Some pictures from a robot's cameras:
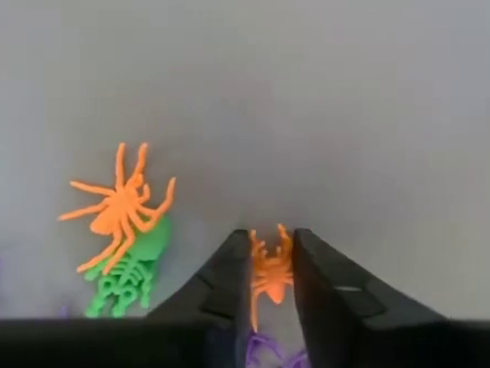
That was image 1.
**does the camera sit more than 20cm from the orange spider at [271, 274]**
no

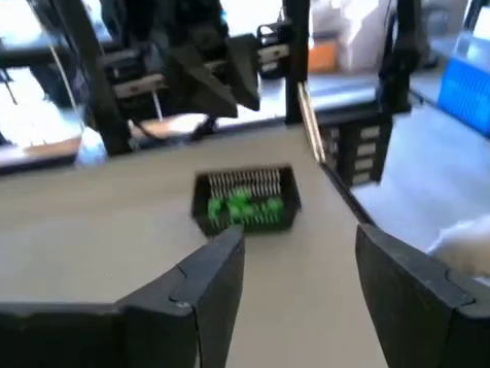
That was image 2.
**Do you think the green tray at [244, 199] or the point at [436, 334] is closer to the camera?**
point at [436, 334]

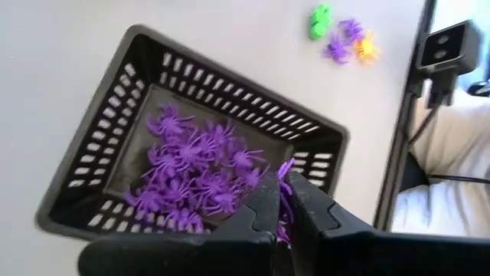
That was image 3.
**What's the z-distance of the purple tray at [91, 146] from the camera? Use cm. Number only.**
13.8

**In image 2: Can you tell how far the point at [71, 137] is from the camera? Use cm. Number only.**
77.7

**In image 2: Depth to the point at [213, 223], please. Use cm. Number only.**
49.2

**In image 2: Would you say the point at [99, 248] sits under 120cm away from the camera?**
yes

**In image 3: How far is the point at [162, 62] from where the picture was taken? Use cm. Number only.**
15.8

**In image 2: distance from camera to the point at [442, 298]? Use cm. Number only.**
5.9

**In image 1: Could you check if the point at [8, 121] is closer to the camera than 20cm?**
yes

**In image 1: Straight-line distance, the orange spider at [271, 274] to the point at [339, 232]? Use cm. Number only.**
2.5

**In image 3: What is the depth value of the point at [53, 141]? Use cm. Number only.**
16.7

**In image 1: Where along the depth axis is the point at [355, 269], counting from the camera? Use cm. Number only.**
7.7

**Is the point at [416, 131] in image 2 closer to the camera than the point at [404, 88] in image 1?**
no

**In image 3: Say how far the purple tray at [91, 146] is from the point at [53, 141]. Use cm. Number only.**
5.3

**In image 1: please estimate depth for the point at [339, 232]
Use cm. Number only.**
11.4

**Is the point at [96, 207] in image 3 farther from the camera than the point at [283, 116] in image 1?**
yes

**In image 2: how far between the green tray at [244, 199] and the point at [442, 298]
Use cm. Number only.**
48.6

